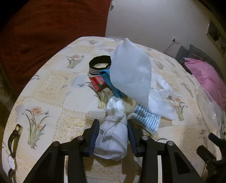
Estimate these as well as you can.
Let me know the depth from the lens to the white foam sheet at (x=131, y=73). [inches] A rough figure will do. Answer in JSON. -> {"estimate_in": 4}
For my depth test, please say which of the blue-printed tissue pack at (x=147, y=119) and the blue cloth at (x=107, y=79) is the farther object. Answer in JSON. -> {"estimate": "blue cloth"}
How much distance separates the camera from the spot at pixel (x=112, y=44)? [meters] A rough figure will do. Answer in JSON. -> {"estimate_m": 0.35}
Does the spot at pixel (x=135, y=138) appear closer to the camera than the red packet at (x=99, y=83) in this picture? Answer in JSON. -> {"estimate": true}
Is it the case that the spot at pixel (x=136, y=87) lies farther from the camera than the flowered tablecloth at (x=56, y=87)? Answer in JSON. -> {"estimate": false}
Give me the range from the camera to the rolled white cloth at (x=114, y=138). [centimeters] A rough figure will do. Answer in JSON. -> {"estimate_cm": 9}
